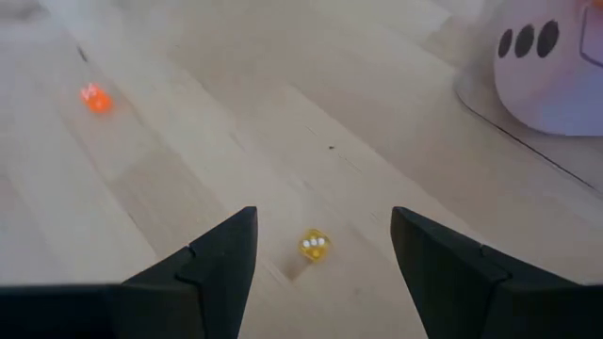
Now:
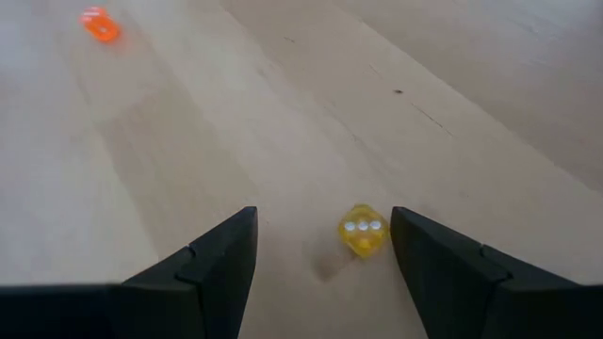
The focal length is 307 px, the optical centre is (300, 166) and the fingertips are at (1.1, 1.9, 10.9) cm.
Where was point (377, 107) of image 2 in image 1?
[316, 159]
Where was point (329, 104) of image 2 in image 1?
[283, 158]
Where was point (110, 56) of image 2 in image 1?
[106, 124]
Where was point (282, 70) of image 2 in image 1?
[247, 132]
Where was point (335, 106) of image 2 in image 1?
[288, 160]
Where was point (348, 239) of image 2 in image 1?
[305, 251]
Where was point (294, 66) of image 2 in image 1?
[255, 129]
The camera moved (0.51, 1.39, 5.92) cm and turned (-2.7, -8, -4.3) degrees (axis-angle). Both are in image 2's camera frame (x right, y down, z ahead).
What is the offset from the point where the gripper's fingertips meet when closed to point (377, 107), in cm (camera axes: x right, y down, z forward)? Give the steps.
Match in image 1: (316, 159)
Lens distortion: small
Corrected for the turn = (316, 159) rotated by (2.7, 8, 4.3) degrees = (361, 147)
Shift in y = 147 − 107 = 40 px
Pixels from centre = 147 − 166 = -19 px
Depth = (focal length × move down − pixels from centre × move ahead) / shift = (307 × 1.39 − (-19) × 5.92) / 40 = (426.73 − (-112.48)) / 40 = 539.21 / 40 = 13.5 cm
Right of the camera = (x − centre x) × depth / focal length = (377 − 300) × 13.5 / 307 = 3.4 cm
Down from the camera = (y − centre y) × depth / focal length = (107 − 166) × 13.5 / 307 = -2.6 cm
From the fingertips = (right, down, depth) − fingertips = (3.4, -2.6, 13.5) − (1.1, 1.9, 10.9) = (2.3, -4.5, 2.6) cm
If I closed now, would that point be between the fingertips? no
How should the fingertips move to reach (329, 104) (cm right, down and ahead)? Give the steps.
Match in image 1: (283, 158)
Lens distortion: small
Corrected for the turn = (283, 158) rotated by (2.7, 8, 4.3) degrees = (327, 144)
Shift in y = 144 − 104 = 40 px
Pixels from centre = 144 − 166 = -22 px
Depth = (focal length × move down − pixels from centre × move ahead) / shift = (307 × 1.39 − (-22) × 5.92) / 40 = (426.73 − (-130.24)) / 40 = 556.97 / 40 = 13.9 cm
Right of the camera = (x − centre x) × depth / focal length = (329 − 300) × 13.9 / 307 = 1.3 cm
Down from the camera = (y − centre y) × depth / focal length = (104 − 166) × 13.9 / 307 = -2.8 cm
From the fingertips = (right, down, depth) − fingertips = (1.3, -2.8, 13.9) − (1.1, 1.9, 10.9) = (0.2, -4.7, 3.0) cm
If I closed now, would that point be between the fingertips? no
